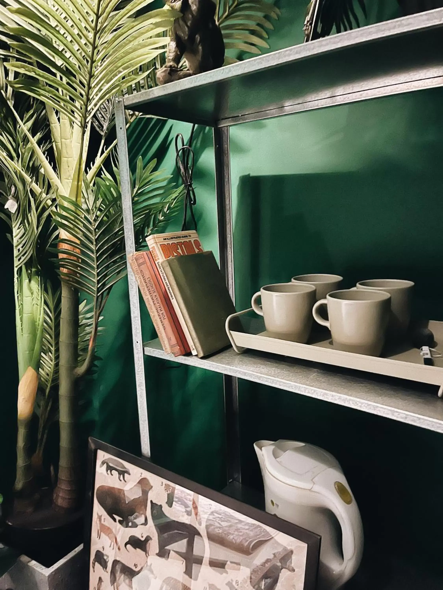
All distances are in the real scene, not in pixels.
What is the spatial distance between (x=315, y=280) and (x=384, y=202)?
0.83ft

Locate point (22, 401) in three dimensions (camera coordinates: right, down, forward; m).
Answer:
(-0.57, 0.31, 1.21)

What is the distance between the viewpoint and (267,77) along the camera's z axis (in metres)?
0.77

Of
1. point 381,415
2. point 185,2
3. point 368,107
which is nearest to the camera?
point 381,415

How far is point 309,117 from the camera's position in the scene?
3.55 ft

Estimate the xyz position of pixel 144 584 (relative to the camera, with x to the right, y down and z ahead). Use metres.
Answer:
(-0.17, 0.64, 0.93)

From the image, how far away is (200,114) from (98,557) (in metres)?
1.14

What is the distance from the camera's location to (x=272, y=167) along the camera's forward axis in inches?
45.9

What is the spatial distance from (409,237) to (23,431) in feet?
3.82

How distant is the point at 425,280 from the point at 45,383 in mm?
1122

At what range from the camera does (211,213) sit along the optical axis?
1.32m

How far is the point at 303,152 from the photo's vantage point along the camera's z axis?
111 centimetres

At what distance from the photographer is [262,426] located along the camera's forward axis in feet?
4.21

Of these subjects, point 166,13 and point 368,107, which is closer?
point 166,13

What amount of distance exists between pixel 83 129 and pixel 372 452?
1.07 meters

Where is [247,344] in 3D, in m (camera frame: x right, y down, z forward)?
(0.05, 0.10, 0.87)

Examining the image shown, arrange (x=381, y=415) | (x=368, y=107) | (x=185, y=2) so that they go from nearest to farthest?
(x=381, y=415) < (x=185, y=2) < (x=368, y=107)

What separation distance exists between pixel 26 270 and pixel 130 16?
0.86m

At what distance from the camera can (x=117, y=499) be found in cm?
101

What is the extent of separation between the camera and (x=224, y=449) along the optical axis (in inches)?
56.4

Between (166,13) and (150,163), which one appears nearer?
(166,13)

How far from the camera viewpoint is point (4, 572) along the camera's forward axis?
3.77 ft

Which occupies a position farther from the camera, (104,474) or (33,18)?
(104,474)
